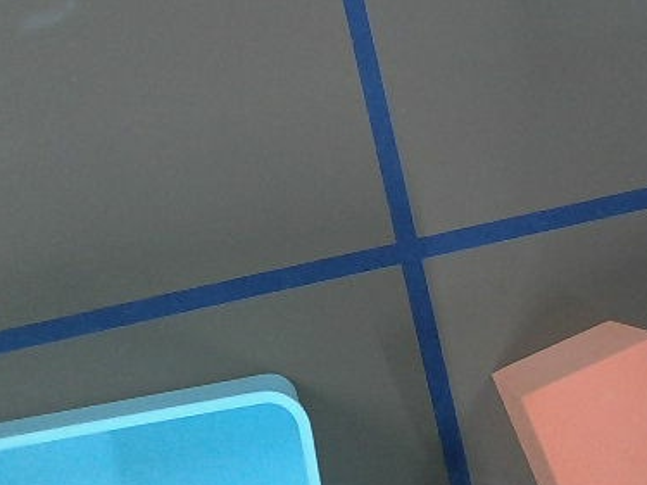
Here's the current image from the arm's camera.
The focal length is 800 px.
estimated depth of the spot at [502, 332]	375 mm
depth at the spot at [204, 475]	372 mm
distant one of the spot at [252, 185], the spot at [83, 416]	the spot at [252, 185]
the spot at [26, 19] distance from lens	374 mm
